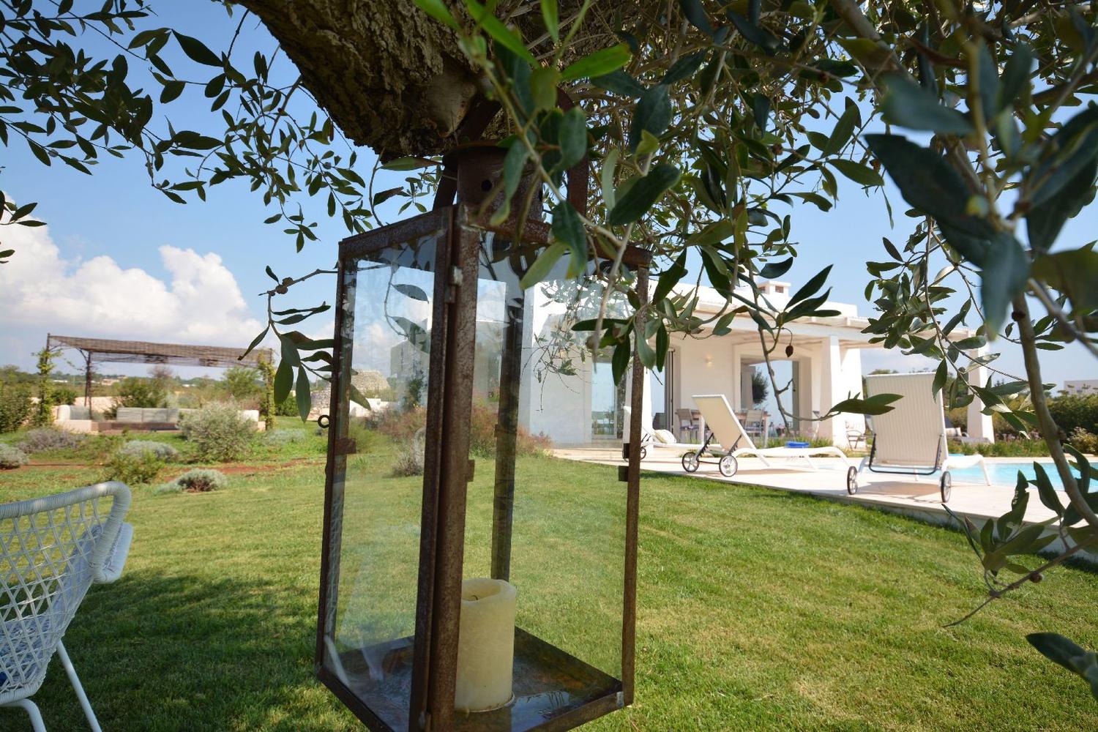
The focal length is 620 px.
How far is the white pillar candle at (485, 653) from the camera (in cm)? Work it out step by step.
Edge pixels: (488, 578), (483, 712)
Real span ≈ 21.3 cm
Span in pixels = √((488 − 483)² + (712 − 578)²) = 134 px
Depth = focal length × real span ÷ span in pixels = 620 × 21.3 ÷ 134 = 98.6 cm
